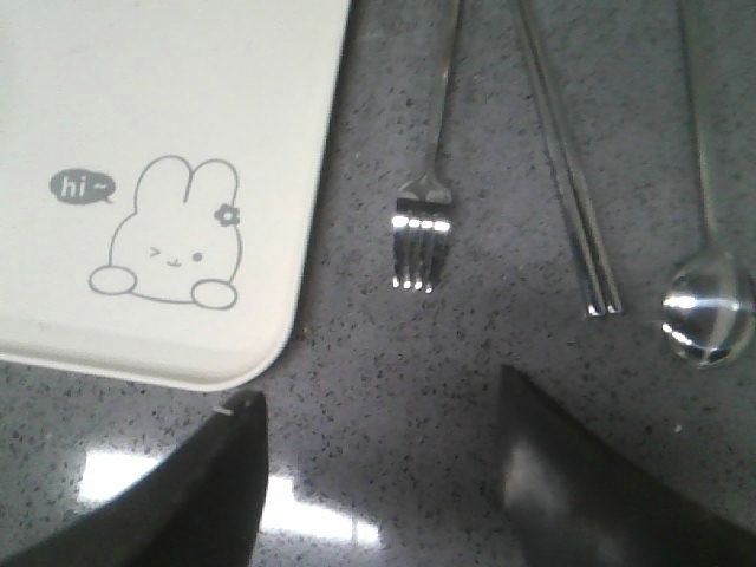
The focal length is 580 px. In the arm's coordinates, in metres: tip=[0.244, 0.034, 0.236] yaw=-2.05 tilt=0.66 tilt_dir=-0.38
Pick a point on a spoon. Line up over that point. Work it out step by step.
Spoon: pixel (708, 308)
Where the gripper would land: (411, 439)
Error right in the picture ≈ 0.124 m
Error up in the picture ≈ 0.050 m
Picture right, in the arm's axes = (cos(yaw), sin(yaw)) = (cos(-2.05), sin(-2.05)) = (-0.461, -0.887)
Picture up, in the arm's axes = (-sin(yaw), cos(yaw)) = (0.887, -0.461)
Move = error right × picture right + error up × picture up = 0.124 × (-0.461, -0.887) + 0.050 × (0.887, -0.461) = (-0.013, -0.133) m
Target = tip + move = (0.244, 0.034) + (-0.013, -0.133) = (0.231, -0.099) m
Distance to move = √((-0.013)² + (-0.133)²) = 0.134 m
Lined up already (within 0.02 m)? 0.134 ≥ 0.02, so no
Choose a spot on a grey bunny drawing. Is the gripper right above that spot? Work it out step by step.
Grey bunny drawing: pixel (173, 235)
Where the gripper would land: (411, 439)
Error right in the picture ≈ -0.104 m
Error up in the picture ≈ 0.090 m
Picture right, in the arm's axes = (cos(yaw), sin(yaw)) = (cos(-2.05), sin(-2.05)) = (-0.461, -0.887)
Picture up, in the arm's axes = (-sin(yaw), cos(yaw)) = (0.887, -0.461)
Move = error right × picture right + error up × picture up = -0.104 × (-0.461, -0.887) + 0.090 × (0.887, -0.461) = (0.128, 0.051) m
Target = tip + move = (0.244, 0.034) + (0.128, 0.051) = (0.372, 0.085) m
Distance to move = √(0.128² + 0.051²) = 0.138 m
Lined up (within 0.02 m)? 0.138 ≥ 0.02, so no
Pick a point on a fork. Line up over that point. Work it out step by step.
Fork: pixel (424, 226)
Where the gripper would land: (411, 439)
Error right in the picture ≈ 0.009 m
Error up in the picture ≈ 0.090 m
Picture right, in the arm's axes = (cos(yaw), sin(yaw)) = (cos(-2.05), sin(-2.05)) = (-0.461, -0.887)
Picture up, in the arm's axes = (-sin(yaw), cos(yaw)) = (0.887, -0.461)
Move = error right × picture right + error up × picture up = 0.009 × (-0.461, -0.887) + 0.090 × (0.887, -0.461) = (0.076, -0.049) m
Target = tip + move = (0.244, 0.034) + (0.076, -0.049) = (0.320, -0.015) m
Distance to move = √(0.076² + (-0.049)²) = 0.090 m
Lined up already (within 0.02 m)? 0.090 ≥ 0.02, so no
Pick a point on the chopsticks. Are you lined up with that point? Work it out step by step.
Chopsticks: pixel (578, 214)
Where the gripper would land: (411, 439)
Error right in the picture ≈ 0.077 m
Error up in the picture ≈ 0.093 m
Picture right, in the arm's axes = (cos(yaw), sin(yaw)) = (cos(-2.05), sin(-2.05)) = (-0.461, -0.887)
Picture up, in the arm's axes = (-sin(yaw), cos(yaw)) = (0.887, -0.461)
Move = error right × picture right + error up × picture up = 0.077 × (-0.461, -0.887) + 0.093 × (0.887, -0.461) = (0.047, -0.111) m
Target = tip + move = (0.244, 0.034) + (0.047, -0.111) = (0.291, -0.077) m
Distance to move = √(0.047² + (-0.111)²) = 0.121 m
Lined up (within 0.02 m)? 0.121 ≥ 0.02, so no
